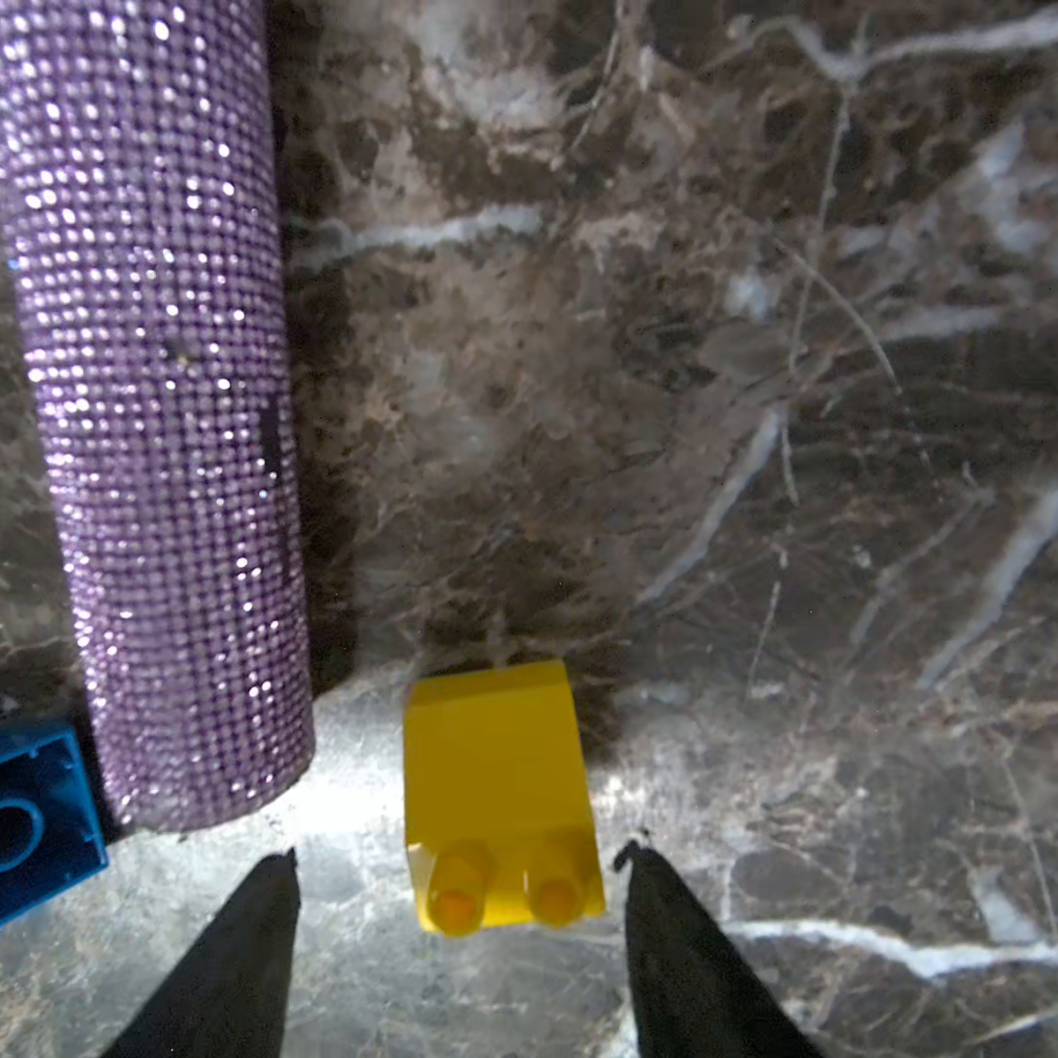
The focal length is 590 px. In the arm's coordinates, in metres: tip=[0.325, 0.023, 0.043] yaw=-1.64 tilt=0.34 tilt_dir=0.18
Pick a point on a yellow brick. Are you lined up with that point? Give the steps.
Yellow brick: at (492, 770)
Going straight down, the gripper lands at: (454, 882)
Offset right in the image: about 0.006 m
Offset up in the image: about 0.012 m
Image right, in the arm's axes = (cos(yaw), sin(yaw)) = (cos(-1.64), sin(-1.64)) = (-0.069, -0.998)
Image up, in the arm's axes = (-sin(yaw), cos(yaw)) = (0.998, -0.069)
Move = offset right * image right + offset up * image up = 0.006 * (-0.069, -0.998) + 0.012 * (0.998, -0.069) = (0.012, -0.007) m
Target = tip + move = (0.325, 0.023) + (0.012, -0.007) = (0.337, 0.016) m
Length of the move = sqrt(0.012^2 + (-0.007)^2) = 0.014 m
Lined up (within 0.02 m)? 0.014 < 0.02, so yes
